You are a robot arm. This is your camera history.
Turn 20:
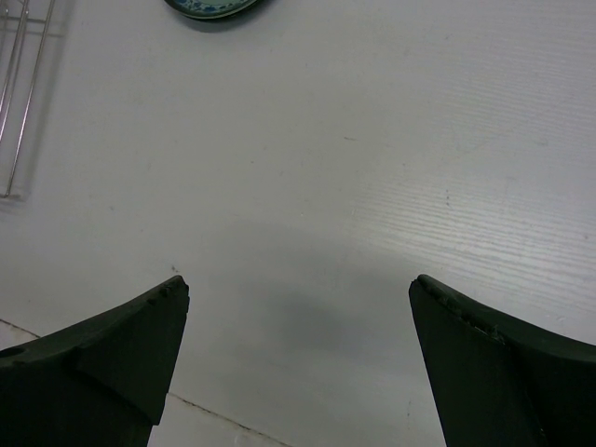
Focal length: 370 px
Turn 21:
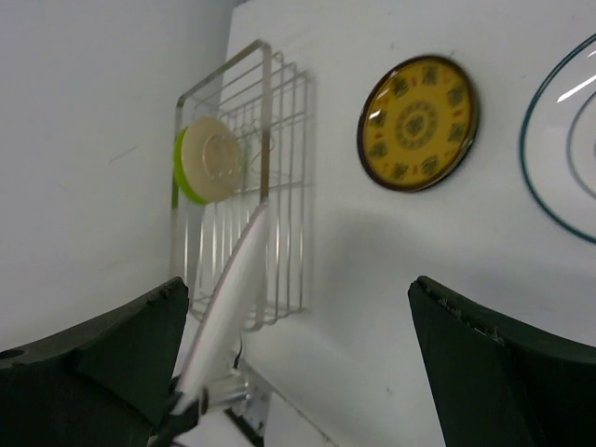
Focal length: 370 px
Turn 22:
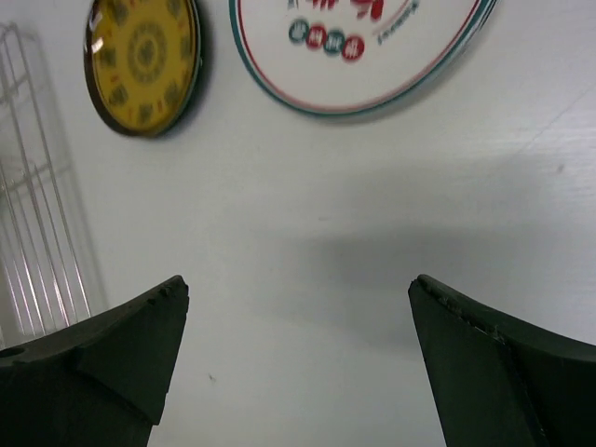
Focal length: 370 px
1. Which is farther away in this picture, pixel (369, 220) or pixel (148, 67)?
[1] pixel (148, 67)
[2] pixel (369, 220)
1
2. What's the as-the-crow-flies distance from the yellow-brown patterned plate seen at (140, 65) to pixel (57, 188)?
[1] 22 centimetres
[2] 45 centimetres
1
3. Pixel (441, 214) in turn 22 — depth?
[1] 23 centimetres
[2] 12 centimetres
1
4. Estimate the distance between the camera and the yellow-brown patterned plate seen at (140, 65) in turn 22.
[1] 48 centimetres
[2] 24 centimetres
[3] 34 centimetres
3
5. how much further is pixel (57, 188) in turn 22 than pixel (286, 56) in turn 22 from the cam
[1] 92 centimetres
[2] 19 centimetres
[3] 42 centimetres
2
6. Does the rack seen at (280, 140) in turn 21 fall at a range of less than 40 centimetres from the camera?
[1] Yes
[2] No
2
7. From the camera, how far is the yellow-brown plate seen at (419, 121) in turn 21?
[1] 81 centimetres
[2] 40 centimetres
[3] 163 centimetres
2
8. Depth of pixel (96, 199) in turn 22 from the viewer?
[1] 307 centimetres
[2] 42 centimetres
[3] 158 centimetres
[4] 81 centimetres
2
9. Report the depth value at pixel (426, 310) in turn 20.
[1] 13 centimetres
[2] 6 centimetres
1
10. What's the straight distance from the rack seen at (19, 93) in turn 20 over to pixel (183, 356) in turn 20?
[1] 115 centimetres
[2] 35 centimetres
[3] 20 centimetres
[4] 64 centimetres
2
